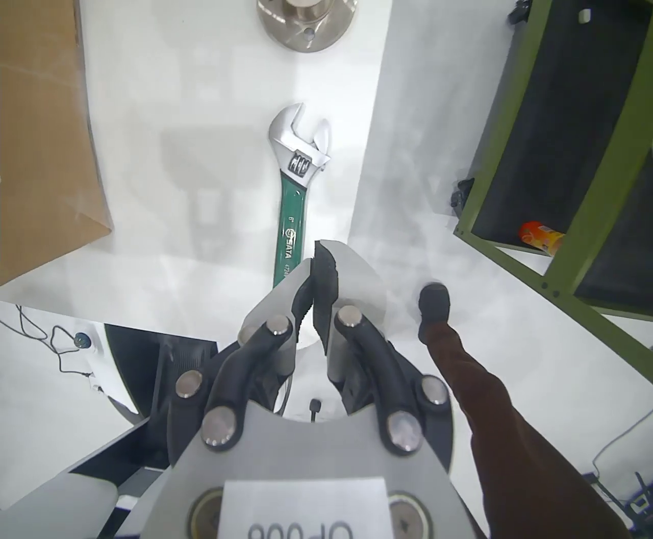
Could you check which is nearer to the camera, the green-handled adjustable wrench at (296, 203) or the green cart at (560, 127)? the green-handled adjustable wrench
How far is the orange can at (540, 236) from where the picture was taken? around 60.4 centimetres
Depth ordering question: point (509, 222) in front of point (336, 246) relative to the camera? (yes/no) no
I need to know: is point (42, 234) nearer the camera than point (538, 167) is? (yes/no) yes
What is the distance between the camera and point (311, 406)? around 112.2 centimetres
